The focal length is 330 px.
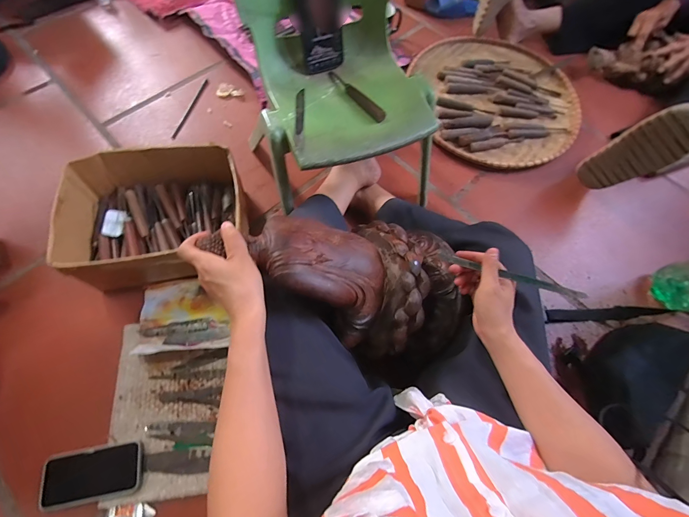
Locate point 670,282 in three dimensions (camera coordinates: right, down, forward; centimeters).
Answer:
(71.7, 5.4, 73.1)

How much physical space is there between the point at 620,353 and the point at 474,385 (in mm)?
408

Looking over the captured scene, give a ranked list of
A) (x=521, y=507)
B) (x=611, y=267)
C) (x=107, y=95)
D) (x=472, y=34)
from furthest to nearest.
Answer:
1. (x=472, y=34)
2. (x=107, y=95)
3. (x=611, y=267)
4. (x=521, y=507)

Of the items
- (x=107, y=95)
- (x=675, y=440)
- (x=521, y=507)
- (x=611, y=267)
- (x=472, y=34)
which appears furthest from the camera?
(x=472, y=34)

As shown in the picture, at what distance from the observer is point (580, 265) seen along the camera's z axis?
2.505 feet

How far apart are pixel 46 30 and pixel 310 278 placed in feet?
4.02

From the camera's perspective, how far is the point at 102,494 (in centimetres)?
55.2

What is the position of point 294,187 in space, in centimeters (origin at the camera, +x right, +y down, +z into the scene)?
(-12.4, -17.9, 83.4)

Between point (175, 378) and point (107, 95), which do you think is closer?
point (175, 378)

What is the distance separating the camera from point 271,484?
1.059 ft

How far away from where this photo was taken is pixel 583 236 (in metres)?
0.79

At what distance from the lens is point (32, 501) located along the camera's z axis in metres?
0.54

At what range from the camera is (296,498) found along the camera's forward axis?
366 millimetres

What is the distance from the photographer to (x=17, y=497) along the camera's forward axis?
54.4 cm

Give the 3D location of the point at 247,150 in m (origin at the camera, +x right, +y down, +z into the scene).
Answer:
(-0.248, -0.275, 0.851)

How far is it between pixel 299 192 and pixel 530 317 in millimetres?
566

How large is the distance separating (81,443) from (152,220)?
42.4 cm

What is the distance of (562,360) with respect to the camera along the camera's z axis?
0.68 m

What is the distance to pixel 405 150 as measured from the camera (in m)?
0.89

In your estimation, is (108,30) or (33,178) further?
(108,30)

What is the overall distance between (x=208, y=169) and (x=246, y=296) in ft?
1.48

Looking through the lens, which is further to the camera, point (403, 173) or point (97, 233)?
point (403, 173)

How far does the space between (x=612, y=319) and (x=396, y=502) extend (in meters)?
0.72
